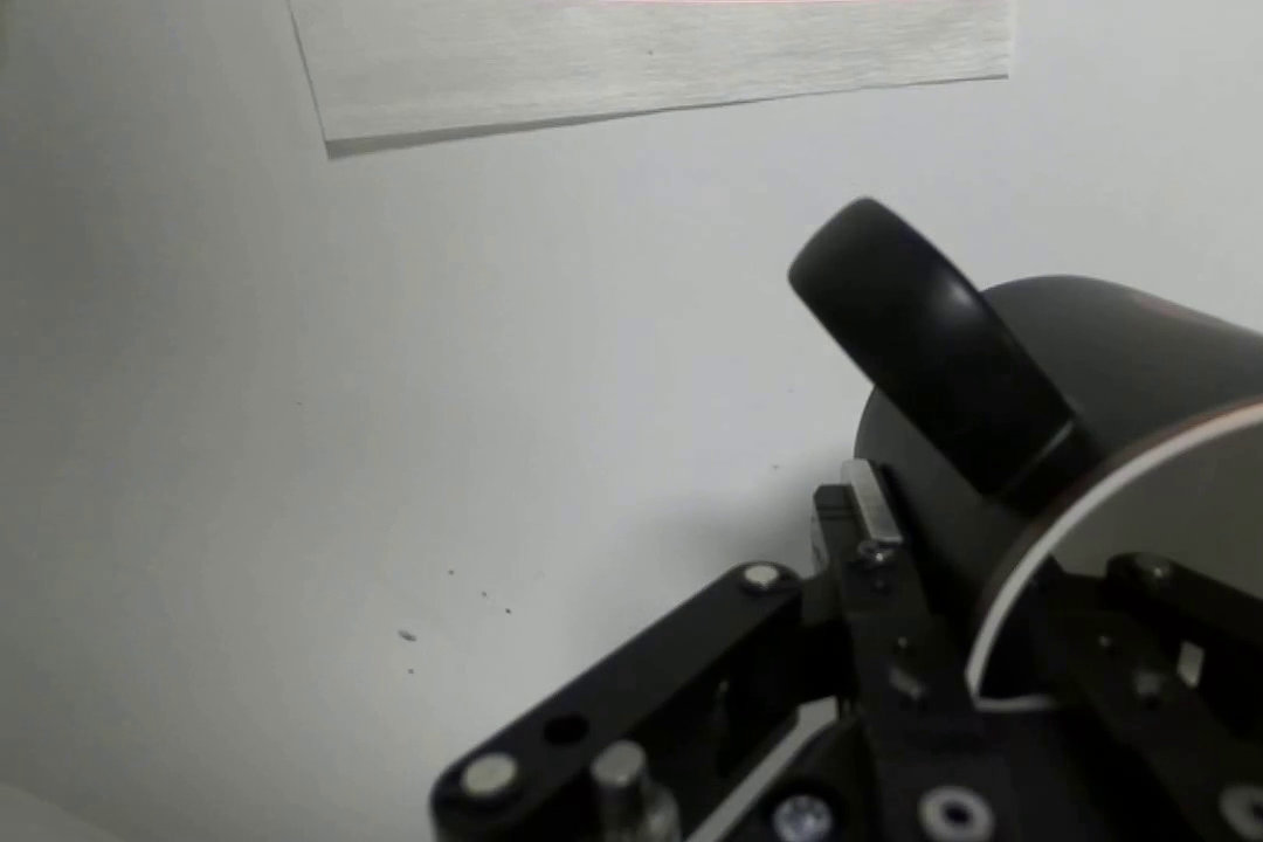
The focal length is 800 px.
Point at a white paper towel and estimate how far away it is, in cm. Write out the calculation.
Location: (439, 68)
Edge pixels: (309, 71), (1007, 71)
Size in the image = 1007 - 309 = 698 px
True size ≈ 19.8 cm
Distance from the camera = focal length * true size / size in the image = 800 * 19.8 / 698 = 22.7 cm
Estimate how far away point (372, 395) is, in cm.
26.8
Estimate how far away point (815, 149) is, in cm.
23.4
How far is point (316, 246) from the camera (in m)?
0.250
